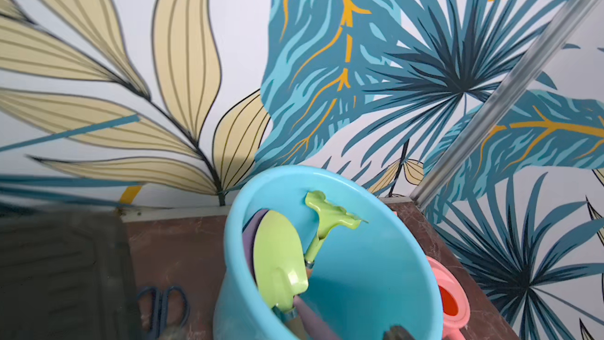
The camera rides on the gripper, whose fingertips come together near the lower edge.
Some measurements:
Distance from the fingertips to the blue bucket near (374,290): 12.1 inches.
